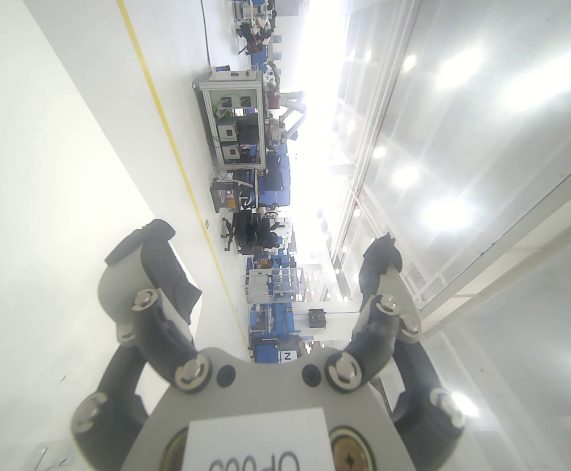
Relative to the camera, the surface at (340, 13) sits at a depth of 5627 mm.
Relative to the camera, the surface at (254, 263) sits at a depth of 6853 mm.
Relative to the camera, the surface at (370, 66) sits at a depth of 5810 mm.
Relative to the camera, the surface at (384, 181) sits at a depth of 5891 mm.
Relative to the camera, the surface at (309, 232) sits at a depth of 7672 mm.
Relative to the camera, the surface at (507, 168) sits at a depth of 3055 mm.
